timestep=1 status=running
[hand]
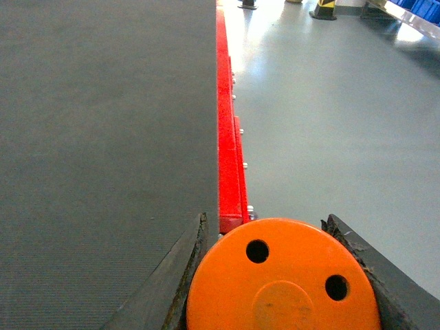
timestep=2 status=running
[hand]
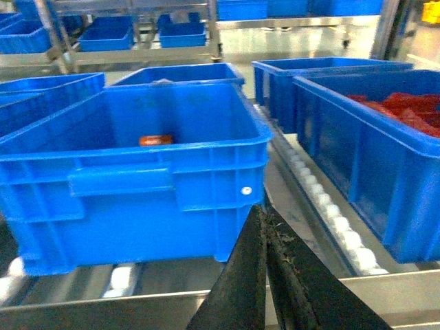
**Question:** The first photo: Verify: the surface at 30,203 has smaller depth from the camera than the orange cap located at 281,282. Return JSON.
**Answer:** {"value": false}

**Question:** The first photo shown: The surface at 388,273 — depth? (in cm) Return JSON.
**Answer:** {"value_cm": 6.8}

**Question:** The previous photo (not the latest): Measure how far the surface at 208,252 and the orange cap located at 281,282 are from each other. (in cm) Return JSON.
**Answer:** {"value_cm": 2.0}

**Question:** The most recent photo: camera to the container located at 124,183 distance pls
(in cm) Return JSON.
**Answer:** {"value_cm": 27.4}

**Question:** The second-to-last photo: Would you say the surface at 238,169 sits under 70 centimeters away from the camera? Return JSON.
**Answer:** {"value": true}

